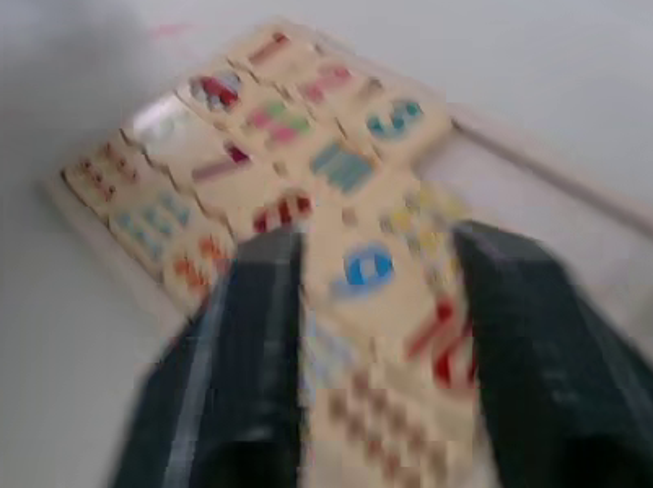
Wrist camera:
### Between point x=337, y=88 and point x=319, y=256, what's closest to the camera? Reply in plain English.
The nearer one is point x=319, y=256.

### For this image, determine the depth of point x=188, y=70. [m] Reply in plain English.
Estimated at 0.288 m.

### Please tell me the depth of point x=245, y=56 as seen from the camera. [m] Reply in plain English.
Looks like 0.286 m.

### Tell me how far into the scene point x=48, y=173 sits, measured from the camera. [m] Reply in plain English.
Somewhere near 0.261 m.

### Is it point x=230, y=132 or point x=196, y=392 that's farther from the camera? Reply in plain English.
Point x=230, y=132, it's more distant.

